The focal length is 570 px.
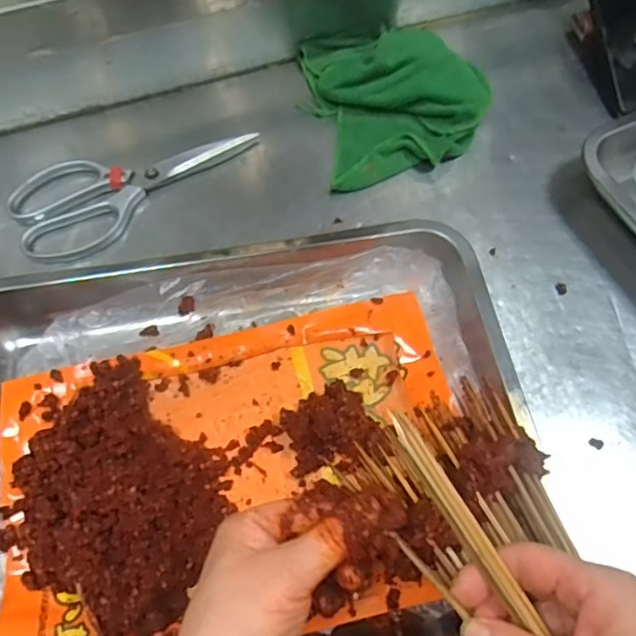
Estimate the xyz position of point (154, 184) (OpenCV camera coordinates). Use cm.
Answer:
(-14.7, -12.0, 51.1)

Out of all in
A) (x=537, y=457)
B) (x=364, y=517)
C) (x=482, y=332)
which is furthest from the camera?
(x=482, y=332)

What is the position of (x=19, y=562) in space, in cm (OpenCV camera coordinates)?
(-19.6, 16.1, 37.5)

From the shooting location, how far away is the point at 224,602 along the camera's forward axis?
23.7 cm

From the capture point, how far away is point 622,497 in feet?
1.27

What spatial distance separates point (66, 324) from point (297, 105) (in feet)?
1.01

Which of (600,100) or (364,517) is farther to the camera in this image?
(600,100)

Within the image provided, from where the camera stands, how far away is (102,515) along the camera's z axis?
0.36 metres

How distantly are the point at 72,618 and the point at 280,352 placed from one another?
0.723ft

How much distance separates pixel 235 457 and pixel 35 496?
131 millimetres

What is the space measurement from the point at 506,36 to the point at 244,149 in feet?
1.04

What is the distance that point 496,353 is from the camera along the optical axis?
0.39 metres

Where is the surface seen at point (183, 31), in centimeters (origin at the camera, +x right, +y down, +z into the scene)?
(-12.7, -26.9, 53.6)

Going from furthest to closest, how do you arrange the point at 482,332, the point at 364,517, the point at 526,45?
the point at 526,45
the point at 482,332
the point at 364,517

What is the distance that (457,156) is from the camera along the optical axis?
52.8 cm

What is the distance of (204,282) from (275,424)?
0.12m

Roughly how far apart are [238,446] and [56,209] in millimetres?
269

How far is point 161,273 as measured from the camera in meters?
0.44

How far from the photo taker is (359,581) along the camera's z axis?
27.9 centimetres

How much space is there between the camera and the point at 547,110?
54.7 centimetres

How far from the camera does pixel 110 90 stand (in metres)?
0.55

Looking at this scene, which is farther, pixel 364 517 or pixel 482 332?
pixel 482 332

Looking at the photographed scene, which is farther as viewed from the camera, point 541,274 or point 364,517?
point 541,274
